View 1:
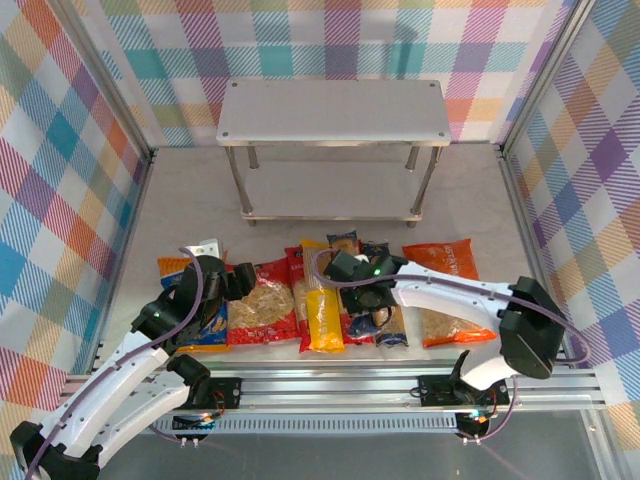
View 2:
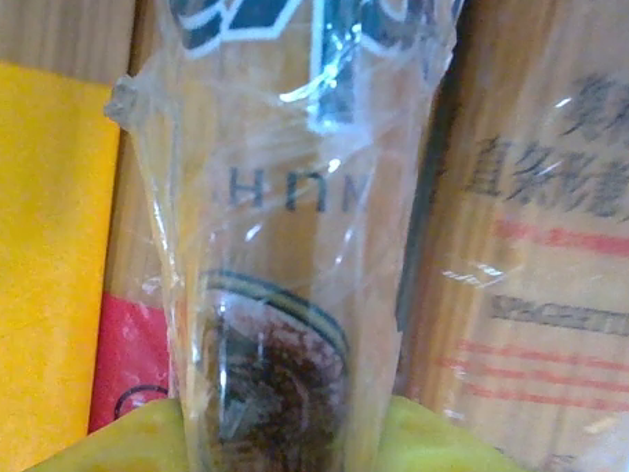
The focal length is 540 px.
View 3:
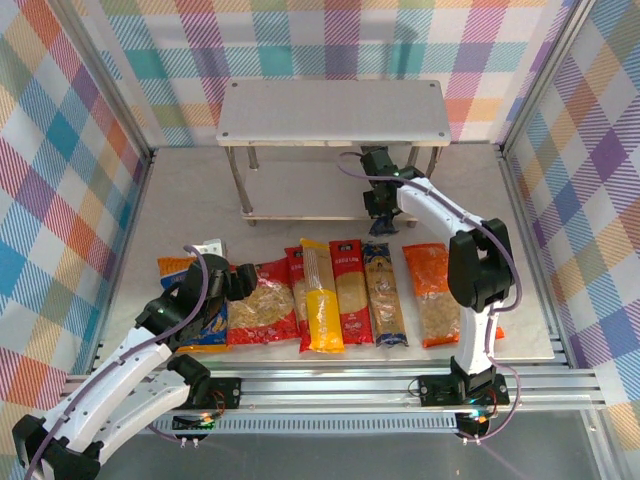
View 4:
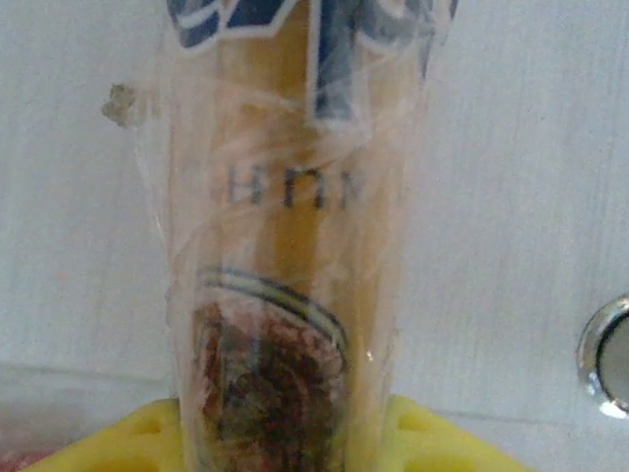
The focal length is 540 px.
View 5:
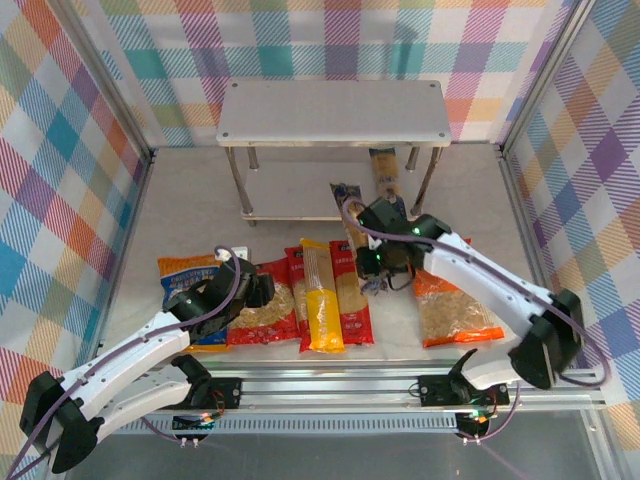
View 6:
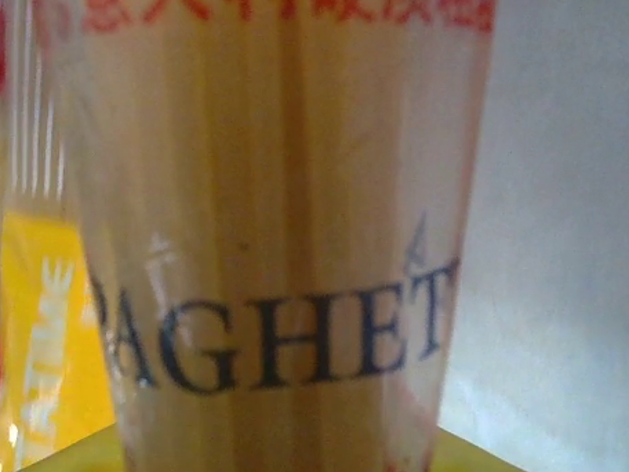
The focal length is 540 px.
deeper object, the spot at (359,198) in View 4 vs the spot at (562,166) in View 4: The spot at (562,166) in View 4.
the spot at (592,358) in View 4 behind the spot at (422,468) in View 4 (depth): 7 cm.
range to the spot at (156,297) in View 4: 18 cm.
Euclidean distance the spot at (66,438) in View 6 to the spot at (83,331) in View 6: 4 cm.
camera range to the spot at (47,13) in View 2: 11 cm.
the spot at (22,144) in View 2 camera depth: 11 cm.
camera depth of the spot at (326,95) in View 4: 5 cm.
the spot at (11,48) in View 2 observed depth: 10 cm.
